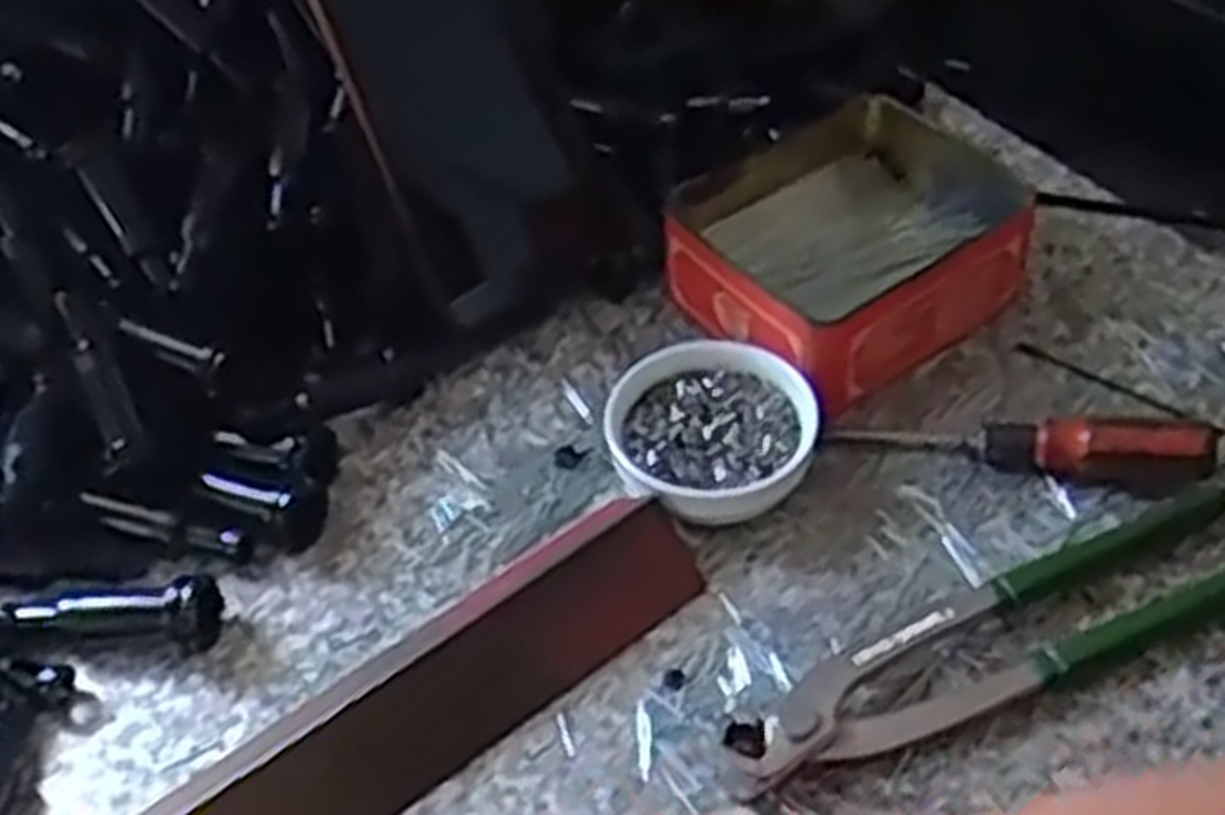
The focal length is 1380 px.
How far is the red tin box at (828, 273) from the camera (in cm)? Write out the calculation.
Edges: (707, 334), (996, 160)
Physical span: about 13.4 cm
Span in pixels = sqrt((996 - 707)^2 + (334 - 160)^2) = 337 px
Distance from the camera = focal length * physical span / span in pixels = 1380 * 13.4 / 337 = 54.9 cm
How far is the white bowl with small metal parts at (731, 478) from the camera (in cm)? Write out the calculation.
Edges: (602, 431), (821, 431)
Physical span: about 7.7 cm
Span in pixels = 821 - 602 = 219 px
Distance from the camera = focal length * physical span / span in pixels = 1380 * 7.7 / 219 = 48.5 cm
